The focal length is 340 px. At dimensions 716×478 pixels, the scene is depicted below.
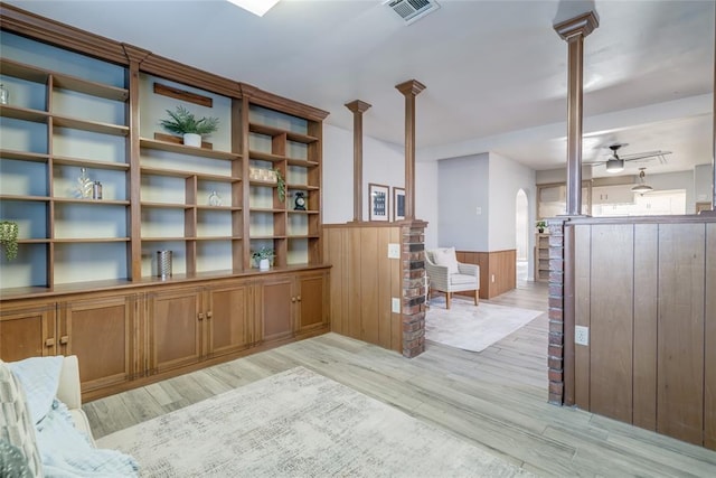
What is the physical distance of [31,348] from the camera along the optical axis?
7.16ft

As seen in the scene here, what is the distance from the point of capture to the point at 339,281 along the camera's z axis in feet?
13.0

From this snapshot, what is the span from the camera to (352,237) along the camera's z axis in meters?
3.76

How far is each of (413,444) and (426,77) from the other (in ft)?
9.88

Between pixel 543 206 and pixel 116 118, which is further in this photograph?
pixel 543 206

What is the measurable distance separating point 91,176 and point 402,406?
2.97 meters

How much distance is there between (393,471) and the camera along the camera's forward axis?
168cm

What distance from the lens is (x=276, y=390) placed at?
2.54 metres

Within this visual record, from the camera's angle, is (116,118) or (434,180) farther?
(434,180)

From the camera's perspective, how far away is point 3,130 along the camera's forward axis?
2.35 metres

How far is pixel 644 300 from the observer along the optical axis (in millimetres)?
2062

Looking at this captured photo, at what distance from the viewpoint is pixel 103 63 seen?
2.72 meters

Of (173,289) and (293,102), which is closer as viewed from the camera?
(173,289)

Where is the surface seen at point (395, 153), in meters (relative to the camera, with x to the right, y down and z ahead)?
(0.65, -1.47, 5.82)

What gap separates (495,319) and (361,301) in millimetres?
1992

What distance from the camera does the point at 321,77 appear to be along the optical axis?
10.5ft

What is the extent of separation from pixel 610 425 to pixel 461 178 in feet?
15.7

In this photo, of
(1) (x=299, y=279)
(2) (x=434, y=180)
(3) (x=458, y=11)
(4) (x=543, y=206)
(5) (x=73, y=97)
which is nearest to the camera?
(3) (x=458, y=11)

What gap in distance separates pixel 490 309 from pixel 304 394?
139 inches

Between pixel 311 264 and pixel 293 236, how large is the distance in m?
0.40

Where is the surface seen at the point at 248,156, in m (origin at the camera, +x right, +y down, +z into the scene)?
(-1.11, -0.85, 3.46)

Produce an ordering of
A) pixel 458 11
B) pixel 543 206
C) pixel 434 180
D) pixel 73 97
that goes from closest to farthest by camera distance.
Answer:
pixel 458 11
pixel 73 97
pixel 434 180
pixel 543 206

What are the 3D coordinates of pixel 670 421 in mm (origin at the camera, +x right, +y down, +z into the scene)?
(1817, 1059, 1964)
